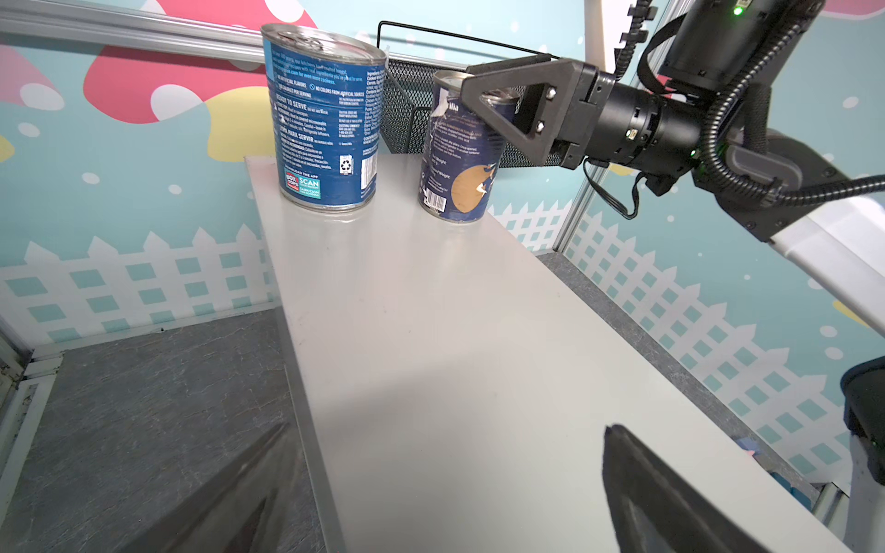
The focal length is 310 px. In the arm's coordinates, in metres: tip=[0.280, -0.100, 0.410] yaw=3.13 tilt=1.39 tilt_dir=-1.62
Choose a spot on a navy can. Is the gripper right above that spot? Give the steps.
Navy can: pixel (324, 67)
Where the gripper would land: (420, 510)
Gap right in the image ≈ -0.091 m
Gap up in the image ≈ 0.190 m
Image right, in the arm's axes = (cos(yaw), sin(yaw)) = (cos(3.13), sin(3.13)) = (-1.000, 0.012)
Image up, in the arm's axes = (-sin(yaw), cos(yaw)) = (-0.012, -1.000)
Move = gap right × image right + gap up × image up = -0.091 × (-1.000, 0.012) + 0.190 × (-0.012, -1.000) = (0.089, -0.191) m
New position = tip + move = (0.280, -0.100) + (0.089, -0.191) = (0.369, -0.291) m
Length of the move = √(0.089² + (-0.191)²) = 0.211 m
Lined up (within 0.02 m)? 0.211 ≥ 0.02, so no
